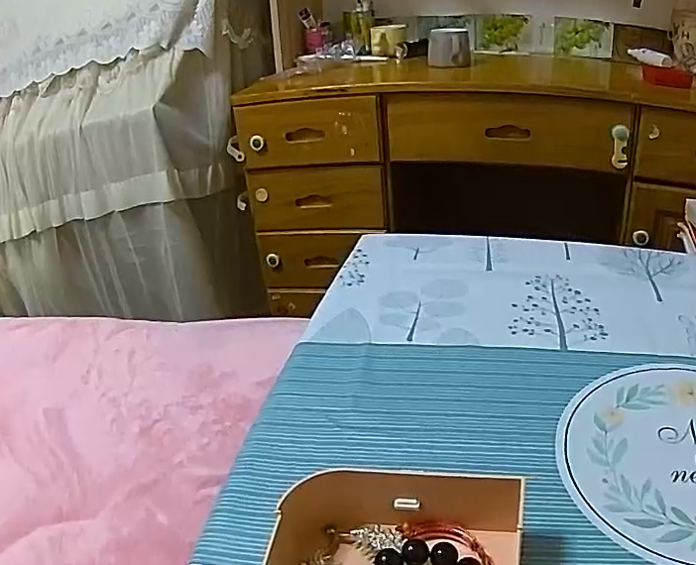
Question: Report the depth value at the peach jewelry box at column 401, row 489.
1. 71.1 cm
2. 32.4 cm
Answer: 2.

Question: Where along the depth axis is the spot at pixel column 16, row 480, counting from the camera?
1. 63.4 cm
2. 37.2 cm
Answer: 1.

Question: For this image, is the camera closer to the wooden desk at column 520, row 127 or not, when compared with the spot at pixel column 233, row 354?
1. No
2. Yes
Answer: 1.

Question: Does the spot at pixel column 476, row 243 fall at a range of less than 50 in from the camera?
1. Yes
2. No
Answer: 1.

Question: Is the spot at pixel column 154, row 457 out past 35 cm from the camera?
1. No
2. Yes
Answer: 2.

